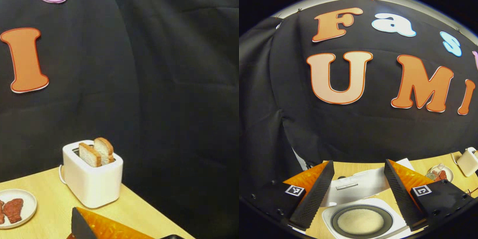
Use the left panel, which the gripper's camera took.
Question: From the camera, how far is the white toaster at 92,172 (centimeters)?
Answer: The white toaster at 92,172 sits 45.8cm from the camera.

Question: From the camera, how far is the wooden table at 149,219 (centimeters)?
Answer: The wooden table at 149,219 sits 46.1cm from the camera.

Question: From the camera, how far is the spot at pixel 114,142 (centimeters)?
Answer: The spot at pixel 114,142 sits 100.8cm from the camera.

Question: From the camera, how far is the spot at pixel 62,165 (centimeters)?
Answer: The spot at pixel 62,165 sits 85.8cm from the camera.

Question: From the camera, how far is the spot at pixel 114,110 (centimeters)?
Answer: The spot at pixel 114,110 sits 96.5cm from the camera.

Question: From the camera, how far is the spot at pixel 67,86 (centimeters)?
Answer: The spot at pixel 67,86 sits 79.0cm from the camera.

